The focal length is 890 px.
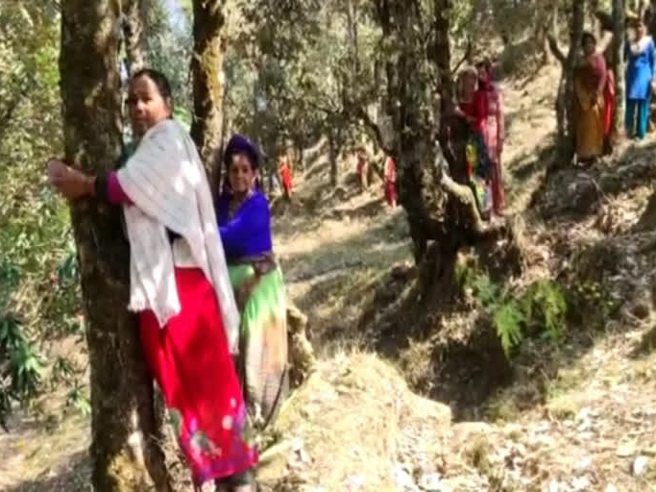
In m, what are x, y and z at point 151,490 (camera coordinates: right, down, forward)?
(-0.61, 0.84, 3.06)

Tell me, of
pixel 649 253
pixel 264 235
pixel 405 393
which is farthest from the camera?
pixel 649 253

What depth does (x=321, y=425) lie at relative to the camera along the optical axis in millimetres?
4355

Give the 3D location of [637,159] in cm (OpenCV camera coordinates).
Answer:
(325, -91, 939)

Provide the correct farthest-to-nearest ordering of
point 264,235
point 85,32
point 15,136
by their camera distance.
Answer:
point 15,136 → point 264,235 → point 85,32

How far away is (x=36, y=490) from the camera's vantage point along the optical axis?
917 cm

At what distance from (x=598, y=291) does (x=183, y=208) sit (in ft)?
16.9

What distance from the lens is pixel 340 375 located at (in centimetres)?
497

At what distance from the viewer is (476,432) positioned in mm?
4707

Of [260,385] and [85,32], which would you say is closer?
[85,32]

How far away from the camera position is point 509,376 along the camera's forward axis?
7.55 m

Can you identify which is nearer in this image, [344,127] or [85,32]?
[85,32]

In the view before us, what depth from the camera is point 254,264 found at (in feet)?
13.8

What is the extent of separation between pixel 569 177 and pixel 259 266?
261 inches

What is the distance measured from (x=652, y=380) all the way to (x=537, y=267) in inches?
139

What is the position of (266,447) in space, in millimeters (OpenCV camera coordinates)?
(-290, 950, 4219)

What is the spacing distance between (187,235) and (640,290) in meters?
4.91

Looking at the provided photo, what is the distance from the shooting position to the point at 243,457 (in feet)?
10.7

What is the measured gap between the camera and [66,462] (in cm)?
994

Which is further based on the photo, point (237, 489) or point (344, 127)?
point (344, 127)

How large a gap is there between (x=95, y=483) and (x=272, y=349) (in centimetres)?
143

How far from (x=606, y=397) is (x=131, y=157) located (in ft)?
10.7

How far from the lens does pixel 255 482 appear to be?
3.53 metres
